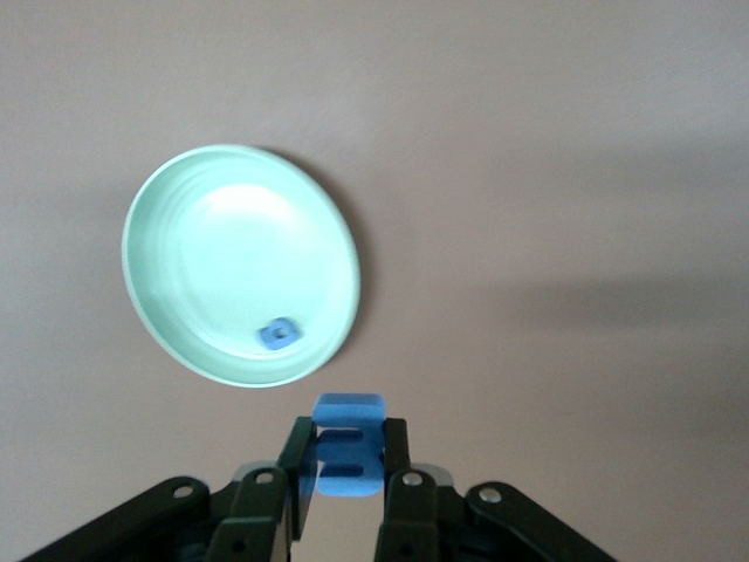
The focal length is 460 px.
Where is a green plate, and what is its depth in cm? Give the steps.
Position in the image: (240, 264)
Opposite edges: (150, 176), (330, 356)
Apparent size = √((330 - 150)² + (356 - 176)²) = 255 px
Real size ≈ 19.9 cm
Depth = focal length × real size / apparent size = 460 × 19.9 / 255 = 35.9 cm
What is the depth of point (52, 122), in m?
0.38
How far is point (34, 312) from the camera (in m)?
0.44
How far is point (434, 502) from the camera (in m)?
0.11
